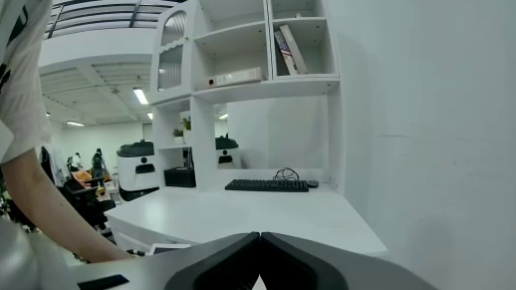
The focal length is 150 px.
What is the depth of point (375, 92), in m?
0.638
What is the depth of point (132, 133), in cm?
304.0
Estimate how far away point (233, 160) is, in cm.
157.9
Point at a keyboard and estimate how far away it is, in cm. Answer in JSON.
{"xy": [242, 185], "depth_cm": 75.5}
